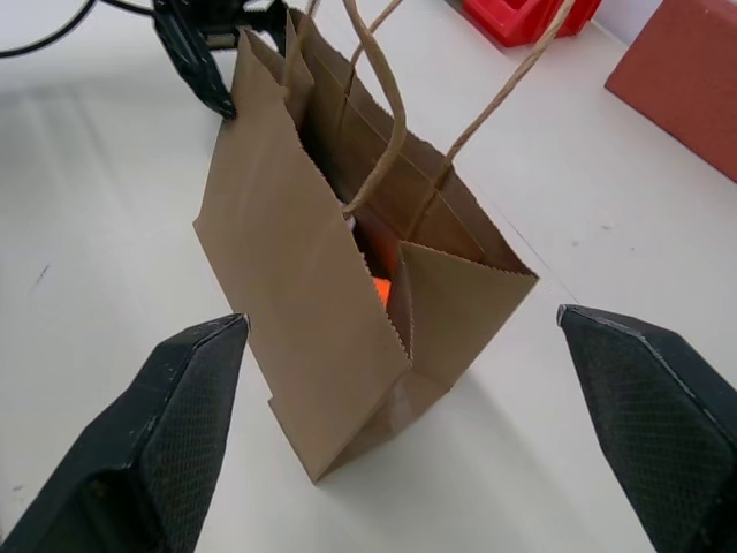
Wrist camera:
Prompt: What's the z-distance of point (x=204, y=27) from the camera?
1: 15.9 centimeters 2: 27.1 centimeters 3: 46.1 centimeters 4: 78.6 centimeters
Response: 2

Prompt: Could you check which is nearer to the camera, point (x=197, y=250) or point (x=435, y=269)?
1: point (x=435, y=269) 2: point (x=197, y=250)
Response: 1

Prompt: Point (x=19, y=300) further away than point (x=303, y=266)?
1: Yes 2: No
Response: 1

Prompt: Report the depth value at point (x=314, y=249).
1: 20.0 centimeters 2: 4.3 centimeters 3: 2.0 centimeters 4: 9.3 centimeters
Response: 1

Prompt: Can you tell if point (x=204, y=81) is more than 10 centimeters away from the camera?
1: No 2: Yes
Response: 2

